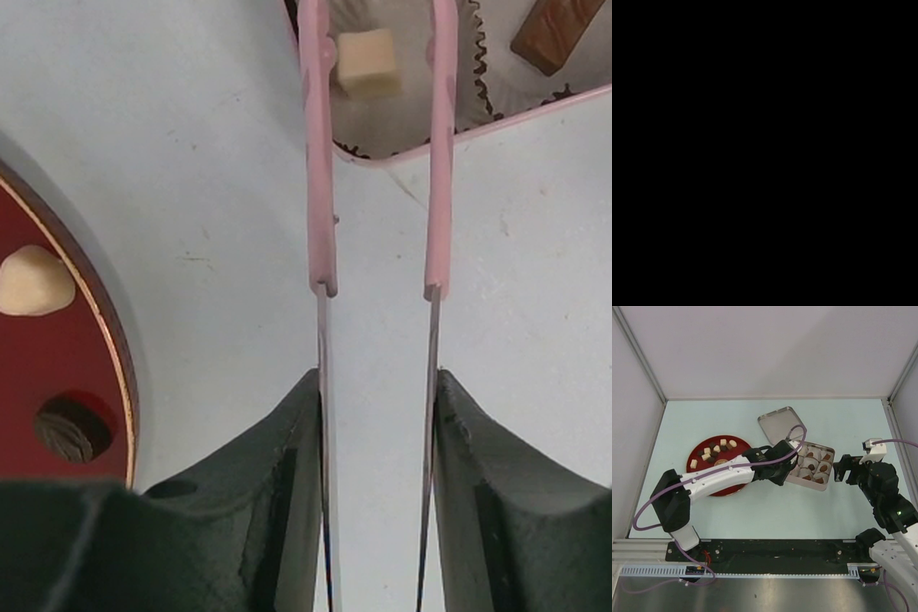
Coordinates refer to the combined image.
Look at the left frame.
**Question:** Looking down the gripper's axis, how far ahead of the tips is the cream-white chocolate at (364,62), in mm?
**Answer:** 107 millimetres

